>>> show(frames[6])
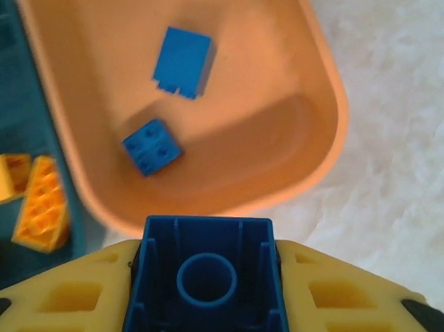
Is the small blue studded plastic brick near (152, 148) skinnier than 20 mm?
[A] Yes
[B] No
B
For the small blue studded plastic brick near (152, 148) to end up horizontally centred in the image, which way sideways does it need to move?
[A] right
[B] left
A
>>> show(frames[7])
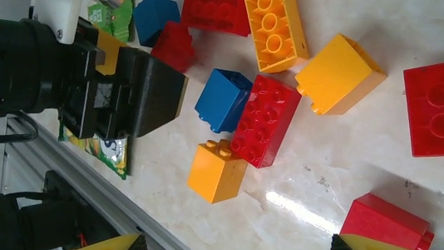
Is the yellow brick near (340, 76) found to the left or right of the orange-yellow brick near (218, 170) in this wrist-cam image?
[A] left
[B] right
B
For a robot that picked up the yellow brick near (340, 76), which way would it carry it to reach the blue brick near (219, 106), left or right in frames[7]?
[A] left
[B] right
A
